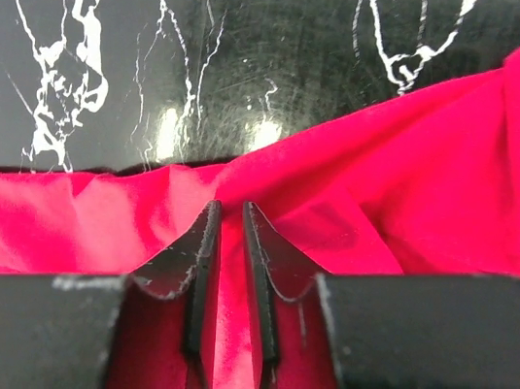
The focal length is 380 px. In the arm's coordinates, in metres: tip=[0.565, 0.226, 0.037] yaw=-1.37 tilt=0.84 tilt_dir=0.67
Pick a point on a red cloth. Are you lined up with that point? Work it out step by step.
Red cloth: pixel (422, 182)
Where the gripper would land if lowered vertically: (243, 203)
Error right in the picture: about 0.067 m
Error up in the picture: about 0.013 m
Picture right, in the arm's axes = (cos(yaw), sin(yaw)) = (cos(-1.37), sin(-1.37)) = (0.199, -0.980)
Picture up, in the arm's axes = (-sin(yaw), cos(yaw)) = (0.980, 0.199)
Move = error right * picture right + error up * picture up = 0.067 * (0.199, -0.980) + 0.013 * (0.980, 0.199) = (0.026, -0.063) m
Target = tip + move = (0.565, 0.226) + (0.026, -0.063) = (0.591, 0.163) m
Length of the move = sqrt(0.026^2 + (-0.063)^2) = 0.068 m
Lined up (within 0.02 m)? 0.068 >= 0.02, so no
